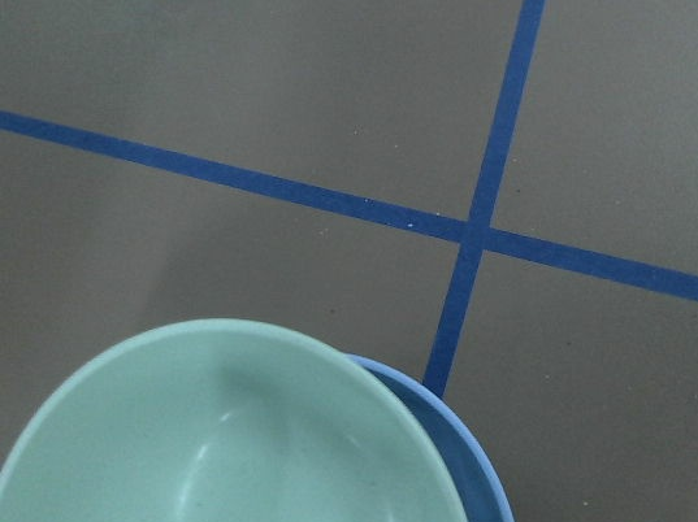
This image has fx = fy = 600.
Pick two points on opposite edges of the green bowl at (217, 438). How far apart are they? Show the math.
Physical size: about 12.6 cm
Edge pixels: (18, 440), (429, 440)
Size in pixels = 429 - 18 = 411 px
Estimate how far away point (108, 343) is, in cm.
28.1
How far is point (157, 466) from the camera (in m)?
0.20
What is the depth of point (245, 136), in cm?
28.9
